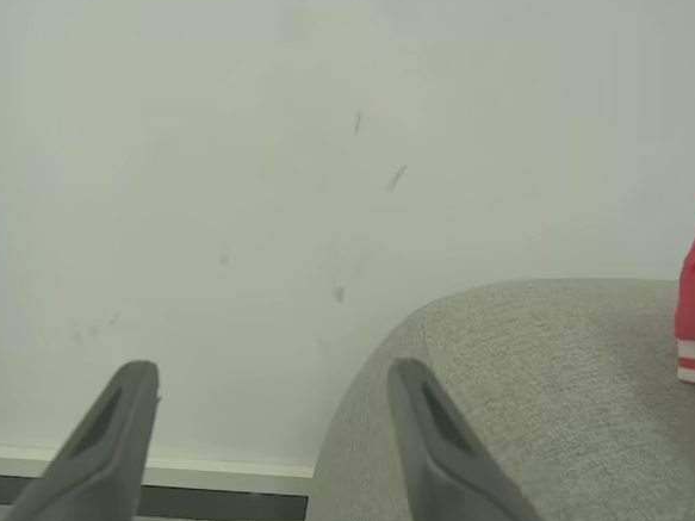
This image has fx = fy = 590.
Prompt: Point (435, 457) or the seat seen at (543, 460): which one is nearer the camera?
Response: point (435, 457)

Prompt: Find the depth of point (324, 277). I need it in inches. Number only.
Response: 17.5

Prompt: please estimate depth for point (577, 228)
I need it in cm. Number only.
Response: 44.4

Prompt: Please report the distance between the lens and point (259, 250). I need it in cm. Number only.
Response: 43.6

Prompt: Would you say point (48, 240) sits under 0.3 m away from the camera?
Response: no

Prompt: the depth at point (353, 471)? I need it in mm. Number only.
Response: 251

